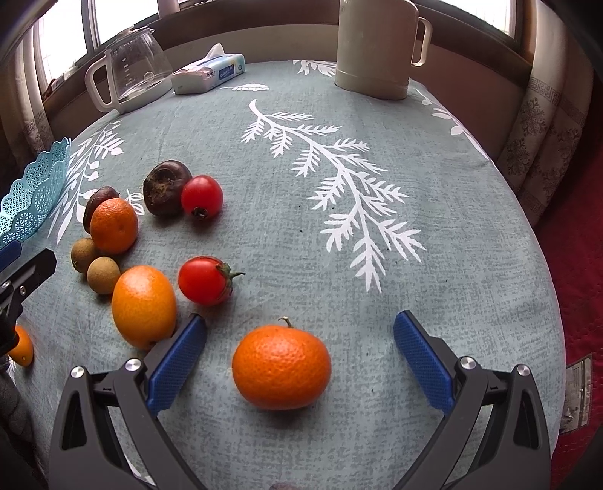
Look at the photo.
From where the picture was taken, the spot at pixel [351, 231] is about 139mm away.
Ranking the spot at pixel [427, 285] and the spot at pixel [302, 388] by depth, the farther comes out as the spot at pixel [427, 285].
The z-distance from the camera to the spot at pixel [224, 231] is 143mm.
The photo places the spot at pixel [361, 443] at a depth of 73mm.
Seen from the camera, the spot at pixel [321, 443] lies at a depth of 74mm.
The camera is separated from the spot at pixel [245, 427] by 78mm.
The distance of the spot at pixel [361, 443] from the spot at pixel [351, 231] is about 117mm.
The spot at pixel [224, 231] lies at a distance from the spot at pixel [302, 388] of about 106mm.
